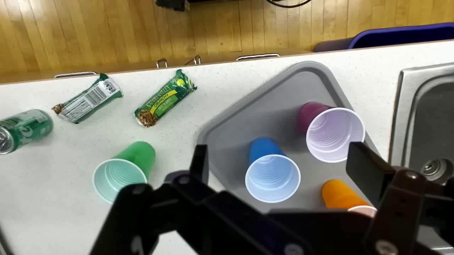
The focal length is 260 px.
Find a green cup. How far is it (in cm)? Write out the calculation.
Position in the image: (123, 171)
Edge pixels: (95, 190), (155, 153)
Span in pixels = √((155 - 95)² + (190 - 153)²) = 70 px
Actual span ≈ 12.8 cm
Distance from the camera = focal length · actual span / span in pixels = 260 · 12.8 / 70 = 47.5 cm
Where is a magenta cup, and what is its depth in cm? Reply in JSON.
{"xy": [331, 125], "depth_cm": 49.3}
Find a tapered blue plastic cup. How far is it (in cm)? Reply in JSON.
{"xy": [273, 174], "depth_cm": 49.9}
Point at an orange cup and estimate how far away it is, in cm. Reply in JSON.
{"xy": [341, 197], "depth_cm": 49.5}
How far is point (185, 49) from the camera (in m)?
1.314
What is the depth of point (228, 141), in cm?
53.9
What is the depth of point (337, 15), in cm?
126.6
